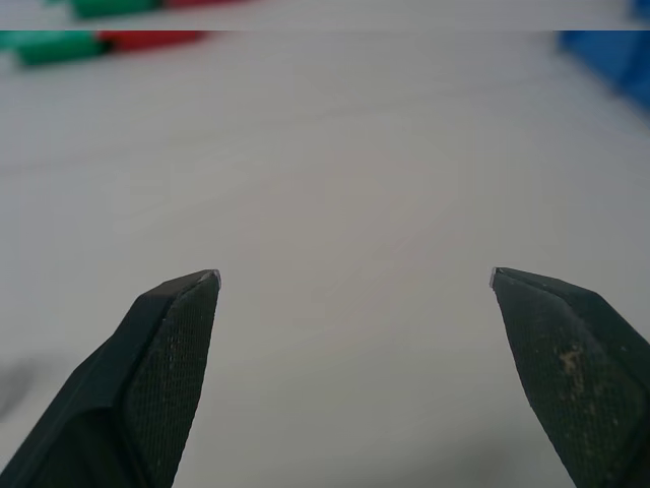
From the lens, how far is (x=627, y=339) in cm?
6.4

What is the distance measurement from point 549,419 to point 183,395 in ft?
0.233

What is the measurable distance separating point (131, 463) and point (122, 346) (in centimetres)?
1.8

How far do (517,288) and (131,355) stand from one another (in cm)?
8.0

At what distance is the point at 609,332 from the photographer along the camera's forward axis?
0.065 meters

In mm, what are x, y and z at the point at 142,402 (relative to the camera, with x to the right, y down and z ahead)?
(-28, 24, 62)

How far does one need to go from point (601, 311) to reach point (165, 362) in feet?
0.253

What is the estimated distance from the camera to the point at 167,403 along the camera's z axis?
7.0cm

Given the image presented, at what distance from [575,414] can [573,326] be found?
0.015 meters

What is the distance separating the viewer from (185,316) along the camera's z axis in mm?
79

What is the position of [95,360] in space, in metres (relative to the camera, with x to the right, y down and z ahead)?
(-0.036, 0.018, 0.063)

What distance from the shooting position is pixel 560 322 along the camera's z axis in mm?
73

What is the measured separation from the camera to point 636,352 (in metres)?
0.061

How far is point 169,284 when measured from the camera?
0.086m

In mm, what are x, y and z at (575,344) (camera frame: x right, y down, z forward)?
(44, 17, 69)

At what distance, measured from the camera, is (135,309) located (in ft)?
0.239

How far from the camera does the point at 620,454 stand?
60 mm
